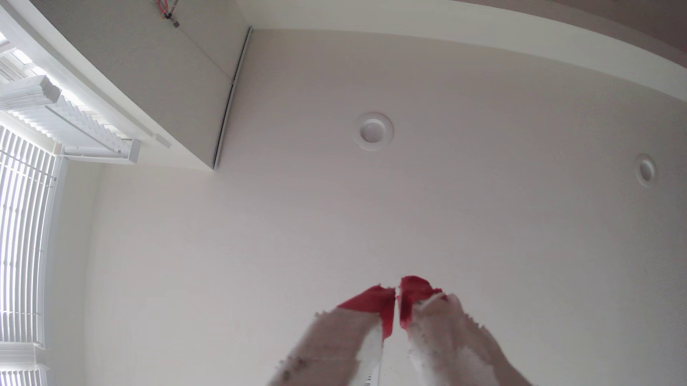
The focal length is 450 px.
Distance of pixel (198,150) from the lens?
Close to 1.23 m.
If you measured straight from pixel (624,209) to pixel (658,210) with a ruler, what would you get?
That's roughly 0.17 m.
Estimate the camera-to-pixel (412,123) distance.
1.33 m or so.
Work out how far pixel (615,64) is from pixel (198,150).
I get 1.43 m.
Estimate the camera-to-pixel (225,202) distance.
The depth is 1.34 m.
